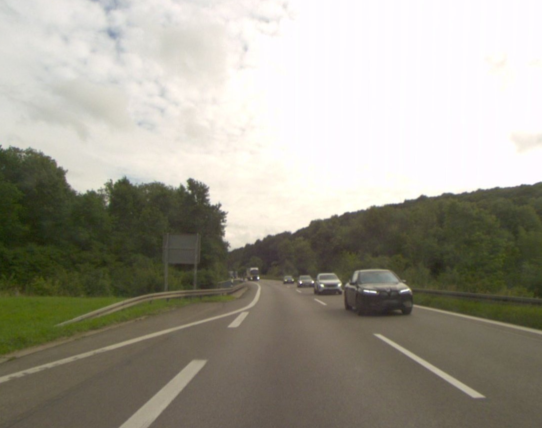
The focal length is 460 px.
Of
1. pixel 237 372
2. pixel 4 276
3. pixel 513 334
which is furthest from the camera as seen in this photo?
pixel 4 276

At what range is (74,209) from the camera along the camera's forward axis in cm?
5489

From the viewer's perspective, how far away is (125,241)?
5656cm

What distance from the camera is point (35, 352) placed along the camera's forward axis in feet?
33.7

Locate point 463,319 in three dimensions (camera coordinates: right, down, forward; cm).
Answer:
(634, 347, 1444)

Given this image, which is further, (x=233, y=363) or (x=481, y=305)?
(x=481, y=305)

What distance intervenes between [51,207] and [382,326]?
49.6 meters

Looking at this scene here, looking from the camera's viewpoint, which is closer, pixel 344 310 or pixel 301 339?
pixel 301 339

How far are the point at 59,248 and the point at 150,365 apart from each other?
47359 mm

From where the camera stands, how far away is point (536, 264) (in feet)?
246

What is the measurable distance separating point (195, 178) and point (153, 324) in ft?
204

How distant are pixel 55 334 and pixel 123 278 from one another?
4033 centimetres

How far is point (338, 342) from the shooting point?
10594 mm

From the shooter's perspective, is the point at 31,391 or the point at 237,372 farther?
the point at 237,372

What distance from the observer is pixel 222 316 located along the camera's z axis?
18.6 m

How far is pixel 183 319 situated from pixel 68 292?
13.2 metres

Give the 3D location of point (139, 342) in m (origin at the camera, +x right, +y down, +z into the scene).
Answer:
(-3.41, 3.37, 11.65)

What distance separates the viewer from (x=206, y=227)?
75154mm

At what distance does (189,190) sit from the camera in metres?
75.6

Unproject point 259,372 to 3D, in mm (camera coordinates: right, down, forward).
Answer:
(-192, 2779, 7697)

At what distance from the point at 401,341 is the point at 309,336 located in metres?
2.47

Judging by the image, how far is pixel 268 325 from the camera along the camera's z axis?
49.5 feet

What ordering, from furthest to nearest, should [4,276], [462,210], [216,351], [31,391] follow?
[462,210] → [4,276] → [216,351] → [31,391]
